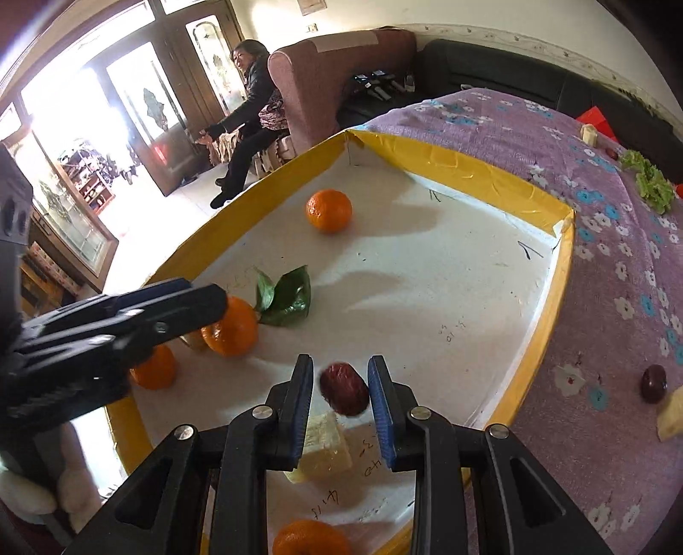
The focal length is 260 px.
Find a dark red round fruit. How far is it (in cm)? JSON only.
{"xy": [345, 392], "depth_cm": 10.1}
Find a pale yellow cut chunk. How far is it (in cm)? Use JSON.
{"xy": [325, 455], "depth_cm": 9.5}
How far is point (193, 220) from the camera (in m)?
1.761
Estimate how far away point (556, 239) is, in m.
0.144
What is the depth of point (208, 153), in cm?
236.6
